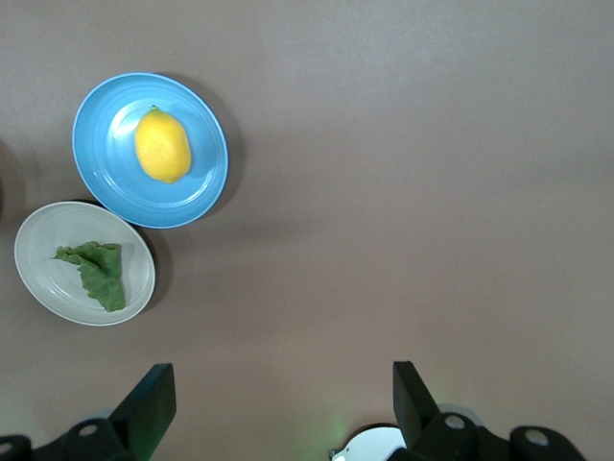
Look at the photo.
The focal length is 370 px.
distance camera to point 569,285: 22.1 in
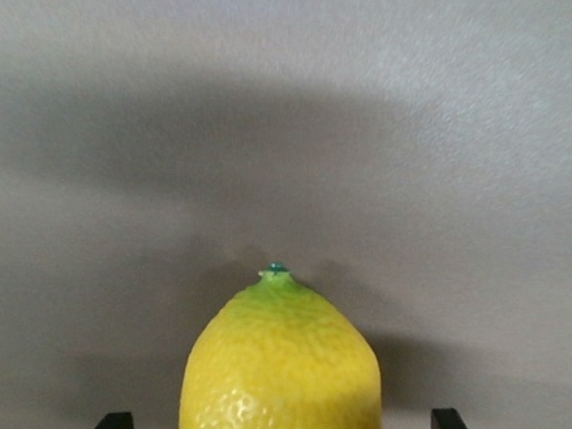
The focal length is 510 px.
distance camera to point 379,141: 6.1 in
